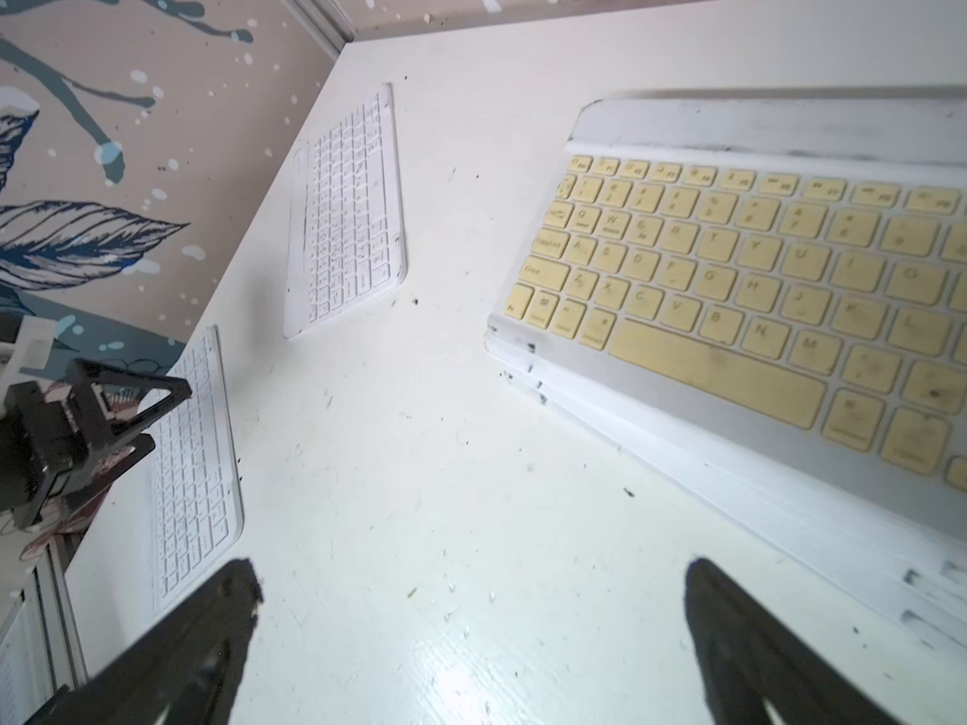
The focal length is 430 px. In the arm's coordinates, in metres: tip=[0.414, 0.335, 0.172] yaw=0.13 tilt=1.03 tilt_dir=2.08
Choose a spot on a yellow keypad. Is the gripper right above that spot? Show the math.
Yellow keypad: pixel (854, 415)
Going straight down, the gripper lands at: (636, 574)
Offset right in the picture ≈ 0.094 m
Offset up in the picture ≈ 0.050 m
Picture right, in the arm's axes = (cos(yaw), sin(yaw)) = (cos(0.13), sin(0.13)) = (0.992, 0.130)
Picture up, in the arm's axes = (-sin(yaw), cos(yaw)) = (-0.130, 0.992)
Move = offset right × picture right + offset up × picture up = 0.094 × (0.992, 0.130) + 0.050 × (-0.130, 0.992) = (0.087, 0.062) m
Target = tip + move = (0.414, 0.335) + (0.087, 0.062) = (0.501, 0.397) m
Distance to move = √(0.087² + 0.062²) = 0.107 m
Lined up (within 0.02 m)? 0.107 ≥ 0.02, so no
